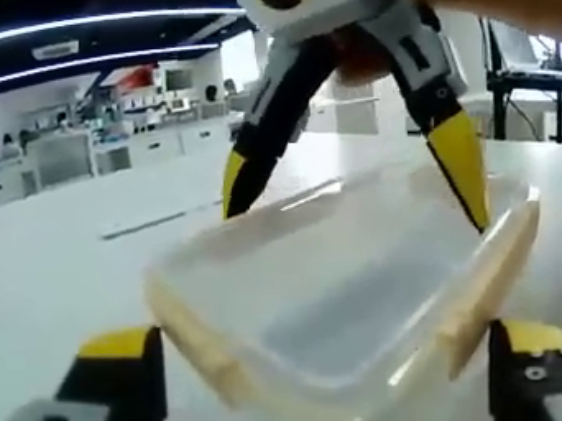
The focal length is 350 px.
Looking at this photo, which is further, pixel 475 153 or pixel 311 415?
pixel 475 153

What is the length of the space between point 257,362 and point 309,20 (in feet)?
0.584

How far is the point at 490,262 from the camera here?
0.357 feet

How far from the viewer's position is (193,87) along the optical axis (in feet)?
17.375

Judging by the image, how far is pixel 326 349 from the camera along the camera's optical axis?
0.200m

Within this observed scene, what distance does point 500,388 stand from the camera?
0.233ft

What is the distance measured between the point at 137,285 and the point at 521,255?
12.09 inches

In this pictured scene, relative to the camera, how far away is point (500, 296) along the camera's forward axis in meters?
0.110

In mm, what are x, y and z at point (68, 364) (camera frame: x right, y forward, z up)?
(-157, 200, -115)

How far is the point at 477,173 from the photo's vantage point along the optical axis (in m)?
0.133

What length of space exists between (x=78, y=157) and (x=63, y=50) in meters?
5.181

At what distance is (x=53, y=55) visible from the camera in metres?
5.182

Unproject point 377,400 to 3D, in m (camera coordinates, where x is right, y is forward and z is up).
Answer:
(0.022, 0.075, -0.048)

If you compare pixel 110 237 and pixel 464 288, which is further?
pixel 110 237

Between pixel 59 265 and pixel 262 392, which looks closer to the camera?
pixel 262 392

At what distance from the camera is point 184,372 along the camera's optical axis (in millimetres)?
194

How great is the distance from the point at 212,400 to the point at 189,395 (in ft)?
0.050
